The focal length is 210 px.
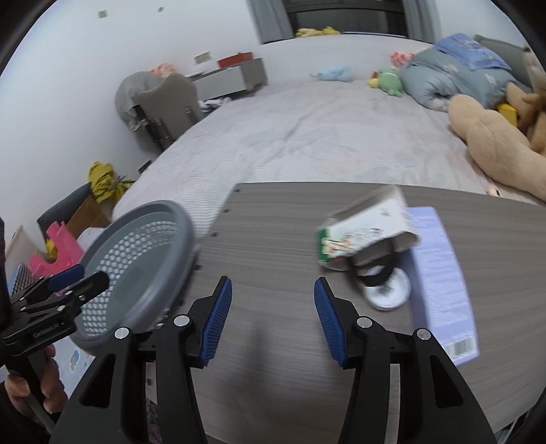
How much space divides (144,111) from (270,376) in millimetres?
1674

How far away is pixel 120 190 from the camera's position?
117.3 centimetres

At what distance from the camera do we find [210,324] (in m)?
0.08

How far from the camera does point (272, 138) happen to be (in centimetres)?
63.3

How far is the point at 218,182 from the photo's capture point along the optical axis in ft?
1.71

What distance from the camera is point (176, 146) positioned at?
84.9 cm

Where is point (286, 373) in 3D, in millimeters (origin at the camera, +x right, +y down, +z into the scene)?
(10, 112, 134)

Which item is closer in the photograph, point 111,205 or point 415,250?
point 415,250

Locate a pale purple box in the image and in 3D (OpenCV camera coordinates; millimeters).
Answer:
[440,273], at (131, 35, 122)

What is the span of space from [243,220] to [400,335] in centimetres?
21.9

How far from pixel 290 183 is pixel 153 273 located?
330 millimetres

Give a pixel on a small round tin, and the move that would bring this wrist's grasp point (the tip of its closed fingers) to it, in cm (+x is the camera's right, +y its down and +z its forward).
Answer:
(387, 294), offset (9.8, 2.0, 2.6)

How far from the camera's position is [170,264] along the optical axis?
19.2cm

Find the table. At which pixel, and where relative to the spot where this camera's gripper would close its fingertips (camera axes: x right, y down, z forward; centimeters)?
[273,246], offset (-0.1, -1.7, 9.2)

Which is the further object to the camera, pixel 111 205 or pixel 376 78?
pixel 111 205

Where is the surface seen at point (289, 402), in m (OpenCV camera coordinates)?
(0.012, 0.130, 0.117)

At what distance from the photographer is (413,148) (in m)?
0.46

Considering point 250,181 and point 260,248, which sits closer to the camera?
point 260,248

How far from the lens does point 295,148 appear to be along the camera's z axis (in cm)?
55.7

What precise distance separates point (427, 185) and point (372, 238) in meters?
0.35
